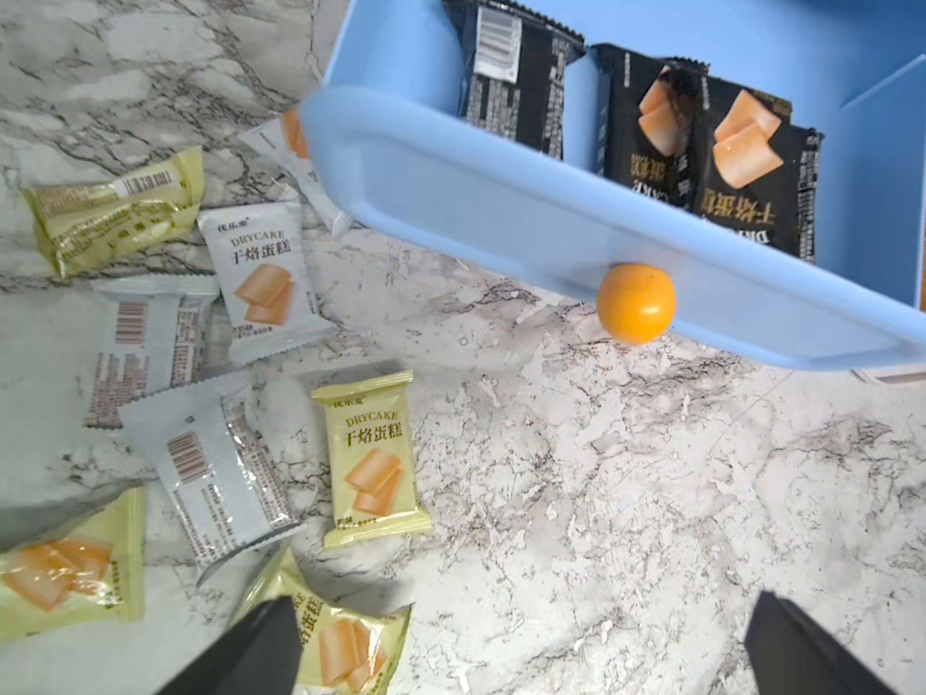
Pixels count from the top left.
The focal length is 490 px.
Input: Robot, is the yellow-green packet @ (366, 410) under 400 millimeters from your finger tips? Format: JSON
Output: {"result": true}
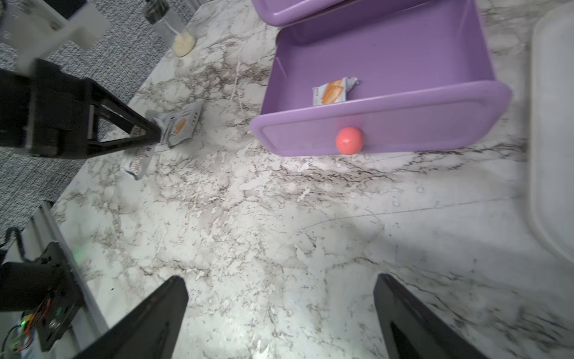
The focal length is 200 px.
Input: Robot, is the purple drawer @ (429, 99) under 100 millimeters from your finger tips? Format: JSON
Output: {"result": false}
